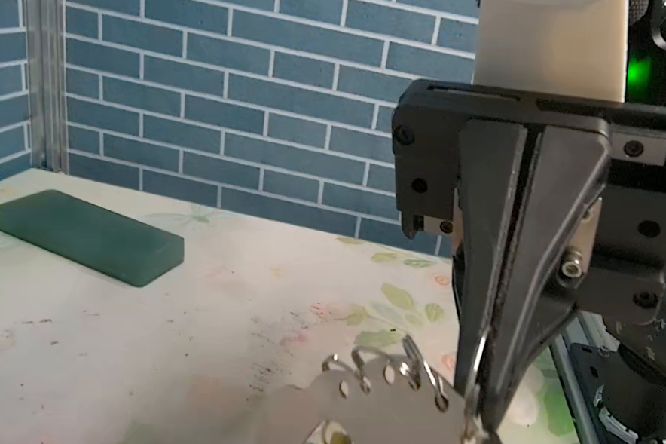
the dark green block range from camera: 0.535 metres
length estimate for the dark green block: 0.201 metres
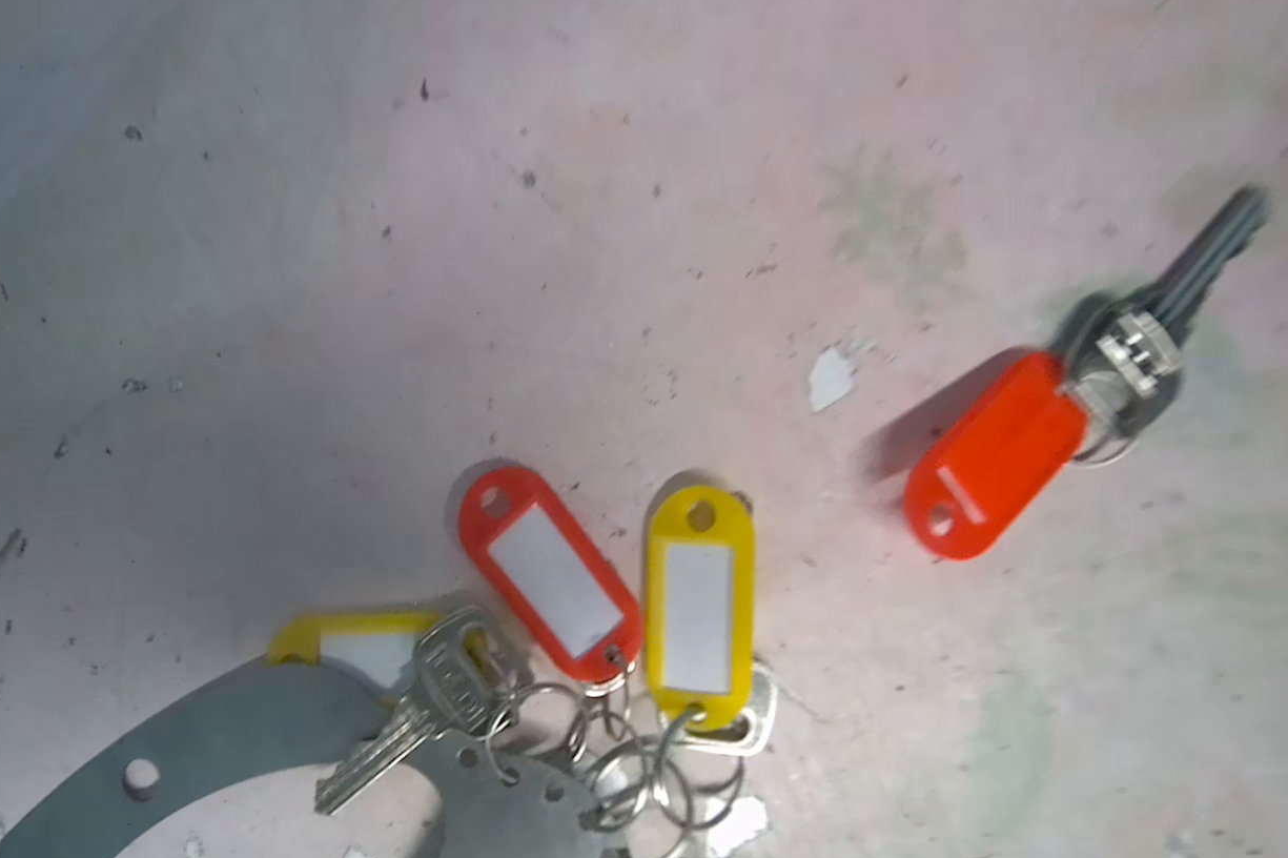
the silver key blade at column 411, row 728 range from camera: 0.158 metres
length estimate for the red tag at column 530, row 548: 0.050 metres
